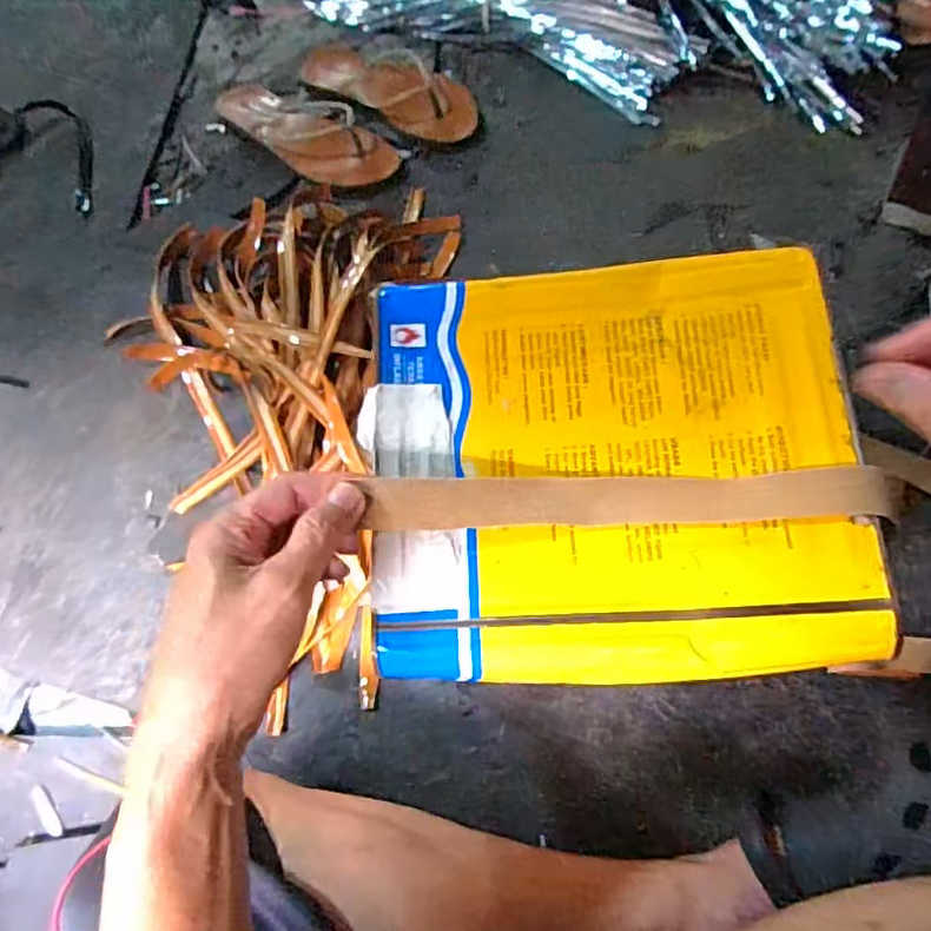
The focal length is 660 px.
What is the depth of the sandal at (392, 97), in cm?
80.1
